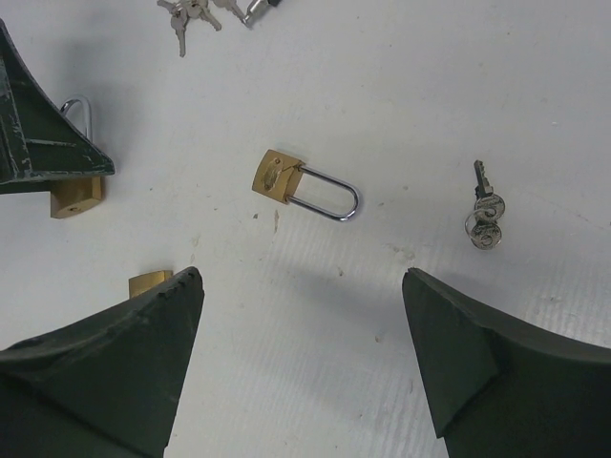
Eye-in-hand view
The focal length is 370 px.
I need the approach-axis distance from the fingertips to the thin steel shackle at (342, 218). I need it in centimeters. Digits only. 6.8
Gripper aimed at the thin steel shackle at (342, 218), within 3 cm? no
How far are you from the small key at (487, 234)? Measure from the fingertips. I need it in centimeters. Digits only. 10.5
